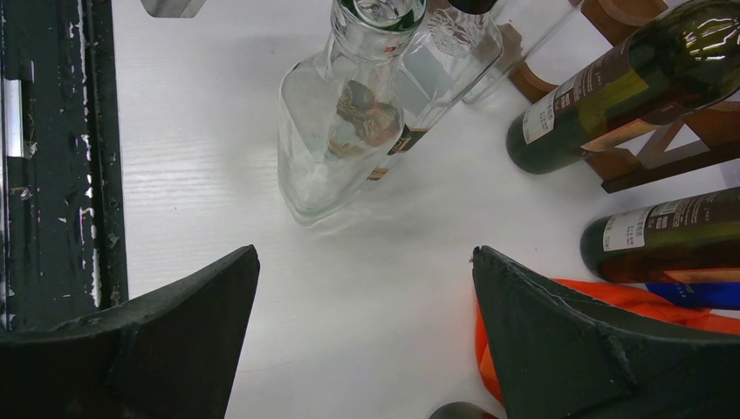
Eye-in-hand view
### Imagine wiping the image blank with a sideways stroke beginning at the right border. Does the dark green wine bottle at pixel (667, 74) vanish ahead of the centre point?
Yes

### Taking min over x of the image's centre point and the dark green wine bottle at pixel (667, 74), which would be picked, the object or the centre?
The centre

